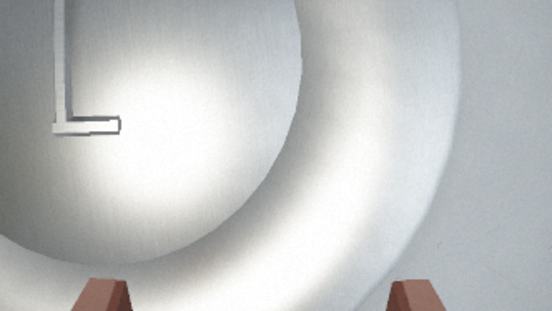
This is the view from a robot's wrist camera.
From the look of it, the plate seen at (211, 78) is 171 millimeters from the camera.
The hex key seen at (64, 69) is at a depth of 160 millimeters.
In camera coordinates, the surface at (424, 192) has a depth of 170 millimeters.
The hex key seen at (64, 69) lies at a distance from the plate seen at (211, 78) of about 52 millimeters.
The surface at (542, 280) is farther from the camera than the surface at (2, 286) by 30 millimeters.
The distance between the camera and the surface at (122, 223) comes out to 176 millimeters.
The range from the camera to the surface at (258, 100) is 174 millimeters.
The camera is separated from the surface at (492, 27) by 181 millimeters.
